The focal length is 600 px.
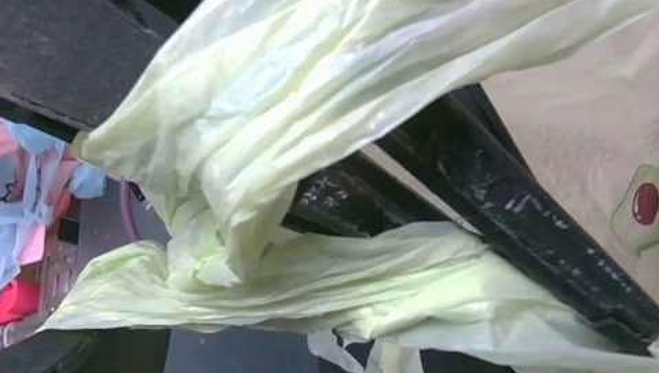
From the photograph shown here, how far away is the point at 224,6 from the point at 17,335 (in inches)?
32.34

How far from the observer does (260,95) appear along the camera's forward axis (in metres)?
0.07

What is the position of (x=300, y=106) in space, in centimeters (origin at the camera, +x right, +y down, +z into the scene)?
(-0.3, -0.8, 6.3)

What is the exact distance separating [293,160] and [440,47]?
0.02 meters

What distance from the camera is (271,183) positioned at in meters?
0.06

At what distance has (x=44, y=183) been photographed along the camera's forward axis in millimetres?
661

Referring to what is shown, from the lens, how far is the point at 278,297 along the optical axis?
2.98 inches

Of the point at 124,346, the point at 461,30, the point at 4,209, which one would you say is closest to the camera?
the point at 461,30

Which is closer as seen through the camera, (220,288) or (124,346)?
(220,288)

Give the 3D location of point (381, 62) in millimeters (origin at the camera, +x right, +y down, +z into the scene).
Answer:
(5, -13, 62)

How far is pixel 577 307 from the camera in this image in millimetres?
69

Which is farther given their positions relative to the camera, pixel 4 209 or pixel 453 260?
pixel 4 209

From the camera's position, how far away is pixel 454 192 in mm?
68

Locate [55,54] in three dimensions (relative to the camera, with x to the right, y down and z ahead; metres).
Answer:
(-0.032, -0.016, 0.069)

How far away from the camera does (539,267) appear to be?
2.70 inches

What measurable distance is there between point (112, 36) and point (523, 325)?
59 millimetres

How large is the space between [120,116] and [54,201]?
0.68 meters

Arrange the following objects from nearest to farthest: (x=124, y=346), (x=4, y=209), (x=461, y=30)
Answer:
(x=461, y=30) → (x=124, y=346) → (x=4, y=209)

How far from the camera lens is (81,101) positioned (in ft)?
0.23

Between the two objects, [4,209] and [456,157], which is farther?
[4,209]

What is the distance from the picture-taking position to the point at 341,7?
62 mm

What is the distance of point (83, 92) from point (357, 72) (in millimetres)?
34
